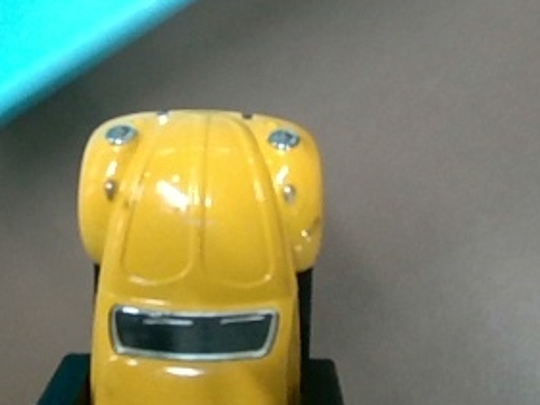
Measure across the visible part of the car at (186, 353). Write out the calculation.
Actual span: about 3.9 cm
Edges: (93, 353), (304, 353)
Span in pixels = 304 - 93 = 211 px
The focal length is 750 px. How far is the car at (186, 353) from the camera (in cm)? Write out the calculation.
Distance = focal length * actual span / span in pixels = 750 * 3.9 / 211 = 13.9 cm
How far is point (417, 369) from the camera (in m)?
0.324
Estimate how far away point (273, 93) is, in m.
0.312
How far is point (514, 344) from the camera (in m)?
0.321
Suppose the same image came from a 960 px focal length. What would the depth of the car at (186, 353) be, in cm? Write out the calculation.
Distance = focal length * actual span / span in pixels = 960 * 3.9 / 211 = 17.7 cm
